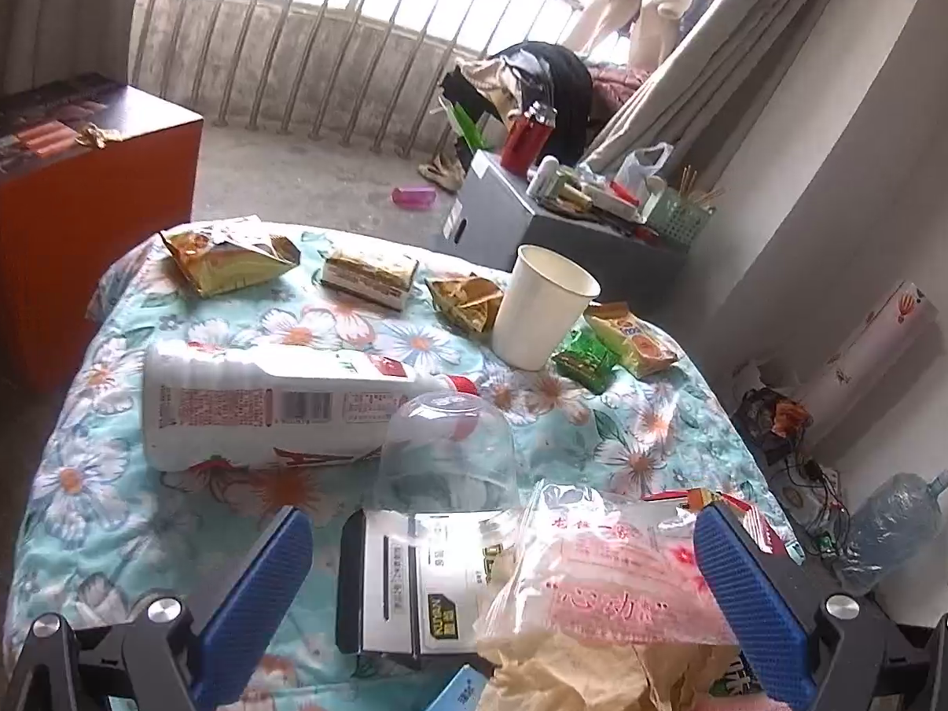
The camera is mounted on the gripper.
### Work out whether the paper cup or the white bottle is the more distant one.
The paper cup

### dist the flowered quilt at (115,532) to the paper cup at (548,294) in millimeters? No need to be exact.
About 327 millimeters

### Planning a pinch grasp on the paper cup: how wide is it in millimeters? No need to be exact.
About 61 millimeters

### How much length does the paper cup have in millimeters? No need to be exact.
About 101 millimeters

